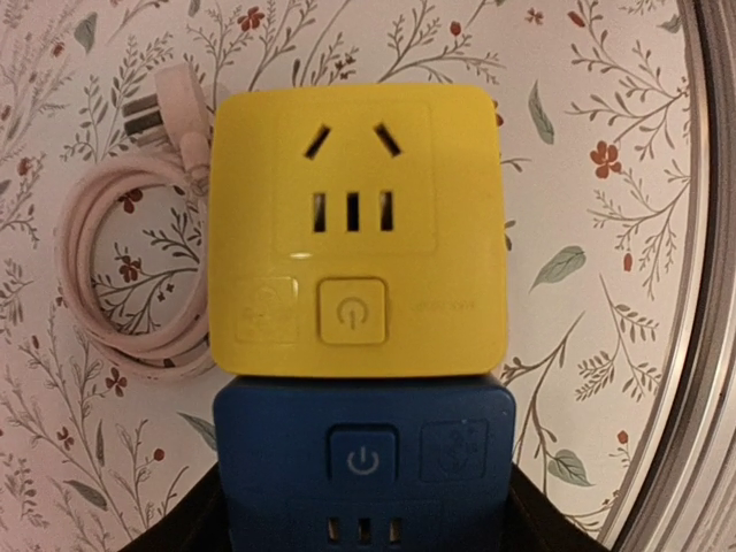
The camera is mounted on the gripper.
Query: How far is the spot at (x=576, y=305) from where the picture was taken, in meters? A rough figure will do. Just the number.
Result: 0.16
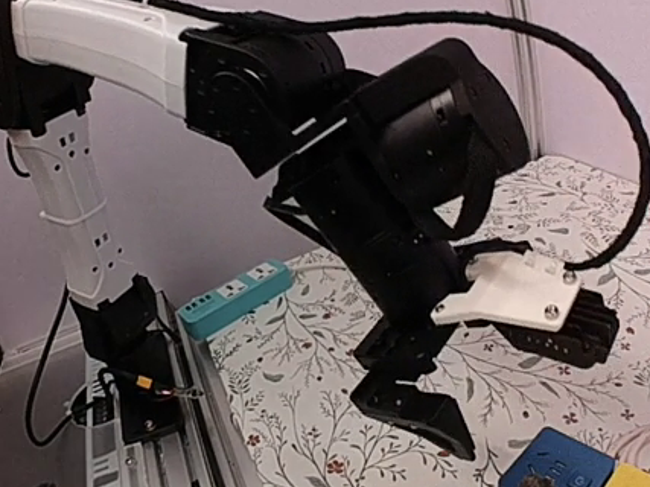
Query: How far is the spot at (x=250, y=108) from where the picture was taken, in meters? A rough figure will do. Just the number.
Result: 0.24
